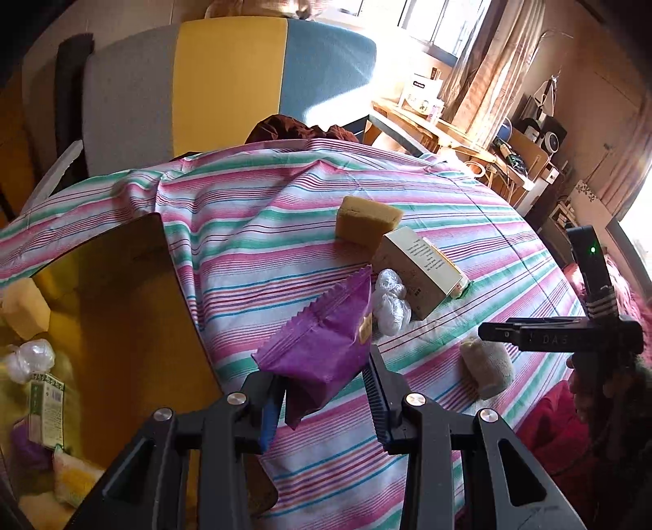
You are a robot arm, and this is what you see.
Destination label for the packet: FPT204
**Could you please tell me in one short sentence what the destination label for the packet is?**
The destination label for the packet is FPT204.

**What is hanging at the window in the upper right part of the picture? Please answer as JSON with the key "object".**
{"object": "curtain"}

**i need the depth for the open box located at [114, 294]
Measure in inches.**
7.9 inches

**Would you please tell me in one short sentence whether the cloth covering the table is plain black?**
No, the cloth has colourful stripes.

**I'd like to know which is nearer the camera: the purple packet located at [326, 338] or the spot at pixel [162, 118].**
The purple packet located at [326, 338]

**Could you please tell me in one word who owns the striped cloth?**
Unknown

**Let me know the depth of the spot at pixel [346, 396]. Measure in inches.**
7.9 inches

